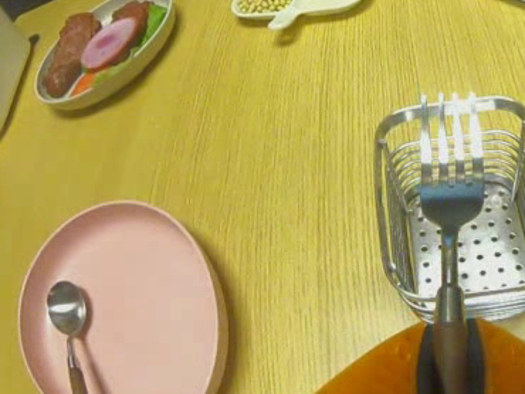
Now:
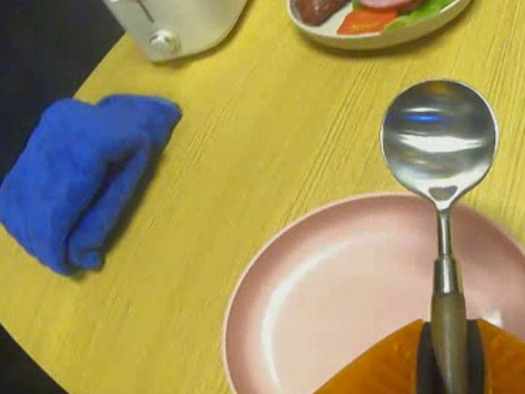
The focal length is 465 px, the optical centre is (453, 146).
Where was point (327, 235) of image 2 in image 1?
[68, 257]
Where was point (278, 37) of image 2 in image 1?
[37, 114]
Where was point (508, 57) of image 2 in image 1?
[195, 76]
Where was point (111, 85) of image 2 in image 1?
out of view
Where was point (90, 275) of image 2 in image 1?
out of view
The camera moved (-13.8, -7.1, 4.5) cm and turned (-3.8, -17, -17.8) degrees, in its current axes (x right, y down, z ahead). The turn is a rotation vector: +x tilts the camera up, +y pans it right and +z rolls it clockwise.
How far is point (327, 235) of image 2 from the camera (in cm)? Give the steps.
Match in image 1: (68, 257)
Lens distortion: too large to triangulate
Depth by eye ≈ 29.1 cm
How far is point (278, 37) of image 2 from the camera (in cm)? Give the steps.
Match in image 1: (37, 114)
Lens distortion: too large to triangulate
Depth by eye ≈ 45.3 cm
